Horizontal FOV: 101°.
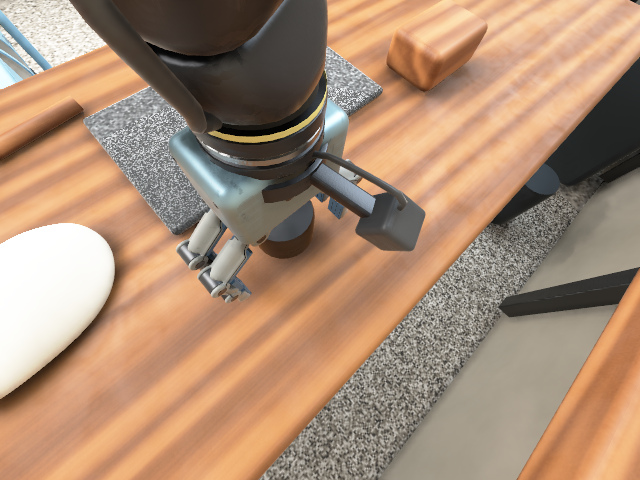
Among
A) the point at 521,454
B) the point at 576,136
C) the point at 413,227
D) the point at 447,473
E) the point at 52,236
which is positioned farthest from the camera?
the point at 576,136

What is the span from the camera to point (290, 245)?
0.871 feet

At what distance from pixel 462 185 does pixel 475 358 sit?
2.789 ft

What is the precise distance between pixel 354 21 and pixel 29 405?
2.200ft

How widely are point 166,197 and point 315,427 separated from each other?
88.6 cm

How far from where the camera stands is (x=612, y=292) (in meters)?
0.633

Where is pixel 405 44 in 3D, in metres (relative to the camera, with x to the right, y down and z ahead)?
(0.123, -0.281, 0.378)

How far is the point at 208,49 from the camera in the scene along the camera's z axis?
6.0cm

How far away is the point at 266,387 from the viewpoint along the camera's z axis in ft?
0.831

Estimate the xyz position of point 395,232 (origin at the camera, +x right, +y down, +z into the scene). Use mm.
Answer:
(35, -4, 122)

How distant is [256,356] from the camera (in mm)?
263

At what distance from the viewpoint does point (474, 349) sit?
983mm

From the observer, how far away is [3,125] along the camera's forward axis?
34.5cm

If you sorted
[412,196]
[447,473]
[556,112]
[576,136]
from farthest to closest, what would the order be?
[576,136] → [447,473] → [556,112] → [412,196]

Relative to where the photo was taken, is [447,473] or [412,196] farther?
[447,473]

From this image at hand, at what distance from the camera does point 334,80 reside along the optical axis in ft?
1.294

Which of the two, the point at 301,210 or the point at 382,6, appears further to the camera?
the point at 382,6

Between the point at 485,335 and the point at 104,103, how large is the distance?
1.261 meters

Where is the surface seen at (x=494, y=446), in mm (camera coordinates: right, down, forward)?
(395, 468, 594)

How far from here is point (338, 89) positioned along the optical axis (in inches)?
15.27

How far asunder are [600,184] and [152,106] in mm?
1873

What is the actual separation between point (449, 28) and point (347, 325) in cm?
43.7

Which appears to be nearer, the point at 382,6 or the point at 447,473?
the point at 382,6
